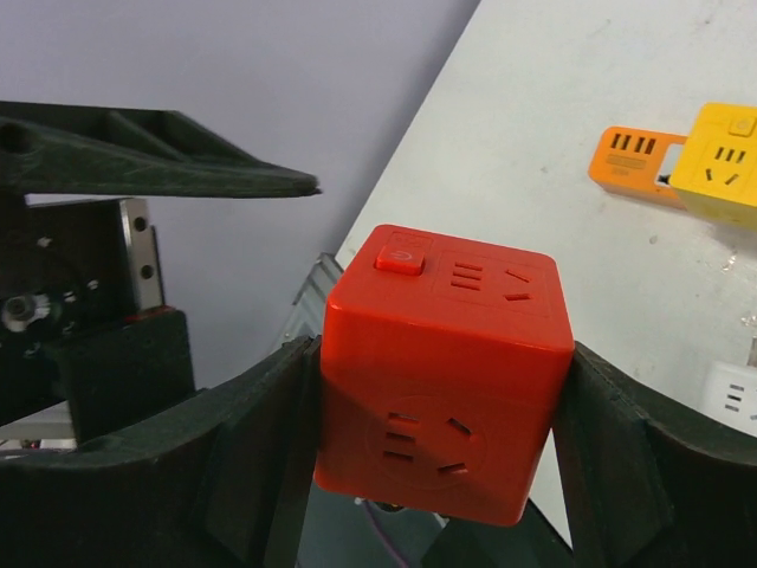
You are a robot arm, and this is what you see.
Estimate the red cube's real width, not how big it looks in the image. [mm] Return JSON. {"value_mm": 57}
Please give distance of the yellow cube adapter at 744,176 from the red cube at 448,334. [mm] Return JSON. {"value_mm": 265}
